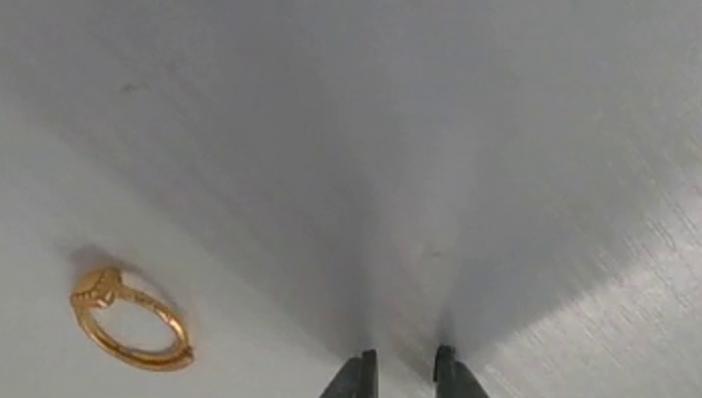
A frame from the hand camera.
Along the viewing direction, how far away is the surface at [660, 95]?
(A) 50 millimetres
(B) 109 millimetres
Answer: B
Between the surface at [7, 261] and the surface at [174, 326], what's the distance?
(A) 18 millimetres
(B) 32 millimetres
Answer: B
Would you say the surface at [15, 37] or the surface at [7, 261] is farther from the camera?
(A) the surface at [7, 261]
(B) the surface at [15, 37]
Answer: A
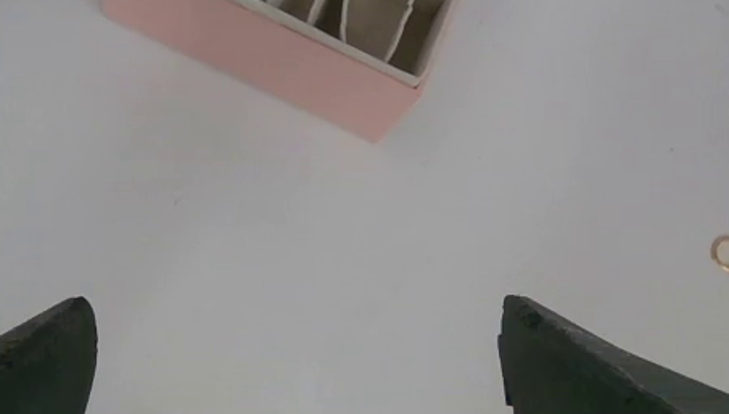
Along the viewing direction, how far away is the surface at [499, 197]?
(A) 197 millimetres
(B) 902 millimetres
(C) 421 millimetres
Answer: C
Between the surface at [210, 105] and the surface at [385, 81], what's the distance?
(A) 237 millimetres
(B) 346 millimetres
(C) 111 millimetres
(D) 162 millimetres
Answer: C
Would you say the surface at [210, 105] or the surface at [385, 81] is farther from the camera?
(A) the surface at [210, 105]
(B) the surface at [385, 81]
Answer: A
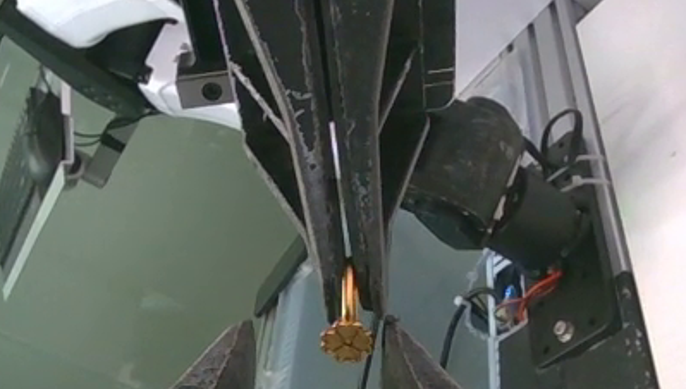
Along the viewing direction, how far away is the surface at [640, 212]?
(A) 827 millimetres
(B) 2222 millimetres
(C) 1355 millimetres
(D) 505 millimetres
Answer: D
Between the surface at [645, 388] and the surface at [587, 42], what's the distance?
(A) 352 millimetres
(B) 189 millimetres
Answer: A
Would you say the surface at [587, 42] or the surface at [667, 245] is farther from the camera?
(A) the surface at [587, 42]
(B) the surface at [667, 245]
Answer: A
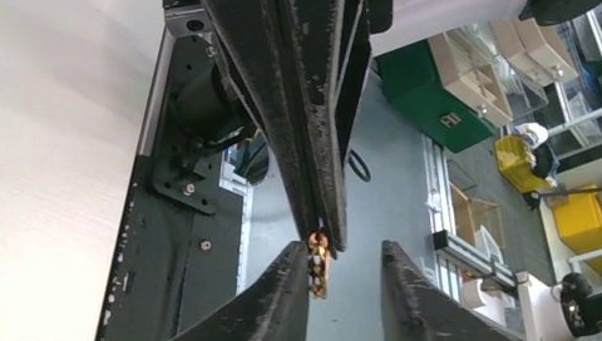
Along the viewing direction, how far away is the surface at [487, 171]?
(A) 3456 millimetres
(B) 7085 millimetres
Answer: A
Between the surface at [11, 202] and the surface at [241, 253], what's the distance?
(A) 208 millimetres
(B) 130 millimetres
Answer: A
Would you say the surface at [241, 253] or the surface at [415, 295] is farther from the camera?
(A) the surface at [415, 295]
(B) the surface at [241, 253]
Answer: B
